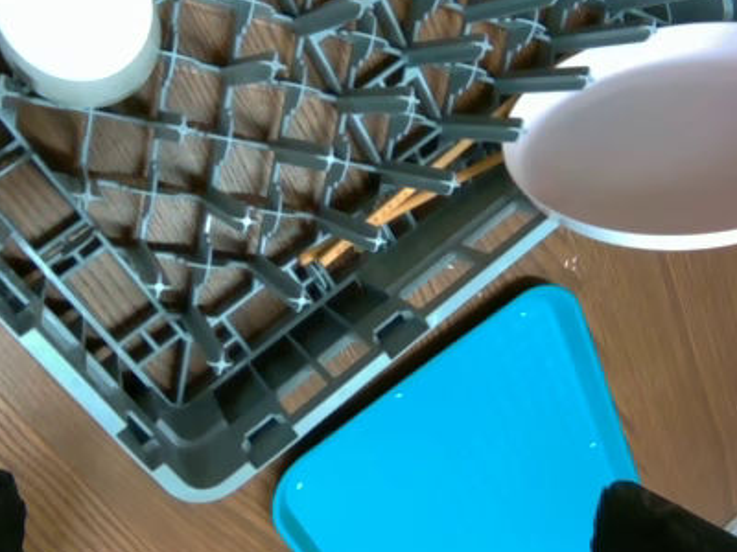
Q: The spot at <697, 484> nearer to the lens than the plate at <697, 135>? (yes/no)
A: No.
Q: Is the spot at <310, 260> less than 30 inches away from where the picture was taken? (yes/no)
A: Yes.
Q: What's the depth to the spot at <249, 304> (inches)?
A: About 15.4 inches.
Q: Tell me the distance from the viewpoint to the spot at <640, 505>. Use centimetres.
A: About 8.7 centimetres.
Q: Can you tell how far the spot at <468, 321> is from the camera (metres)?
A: About 0.486 metres.
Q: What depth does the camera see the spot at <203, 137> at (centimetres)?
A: About 35.4 centimetres.
